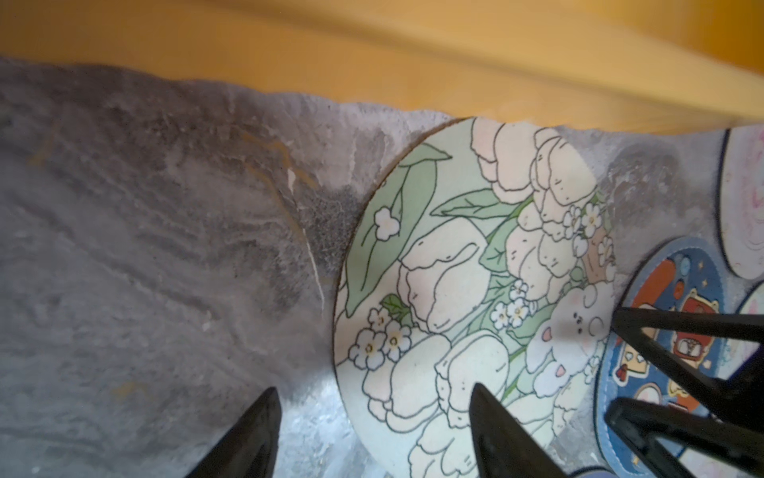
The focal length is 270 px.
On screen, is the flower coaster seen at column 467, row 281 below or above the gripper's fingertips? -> Above
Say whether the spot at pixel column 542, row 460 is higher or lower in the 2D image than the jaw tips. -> Lower
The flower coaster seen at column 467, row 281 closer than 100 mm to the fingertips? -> Yes
